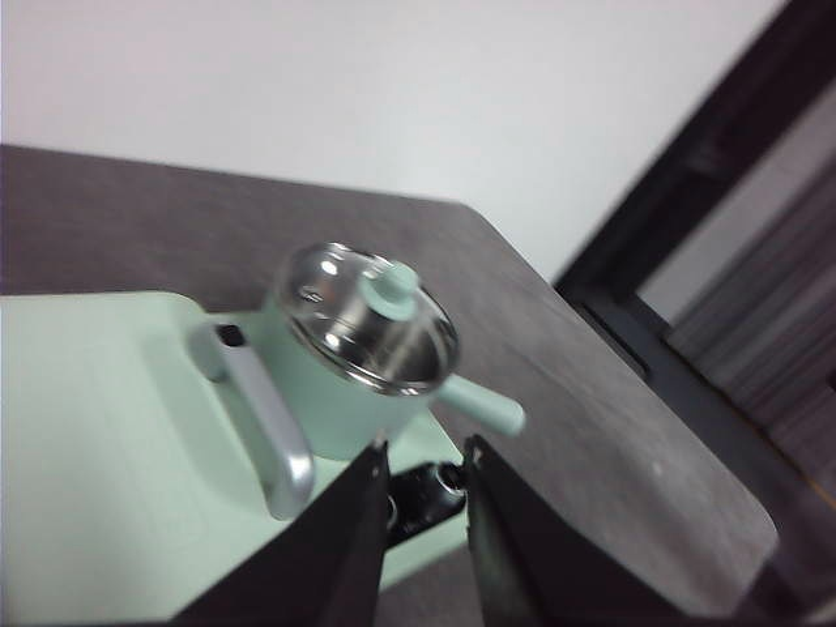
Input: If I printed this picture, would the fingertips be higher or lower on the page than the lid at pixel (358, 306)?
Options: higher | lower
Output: lower
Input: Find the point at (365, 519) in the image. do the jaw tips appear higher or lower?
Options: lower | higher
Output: higher
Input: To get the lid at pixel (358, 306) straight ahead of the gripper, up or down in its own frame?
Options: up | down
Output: down
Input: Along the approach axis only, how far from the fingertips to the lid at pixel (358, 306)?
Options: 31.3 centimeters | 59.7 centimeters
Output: 31.3 centimeters
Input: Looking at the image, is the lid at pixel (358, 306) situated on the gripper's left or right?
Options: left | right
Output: left
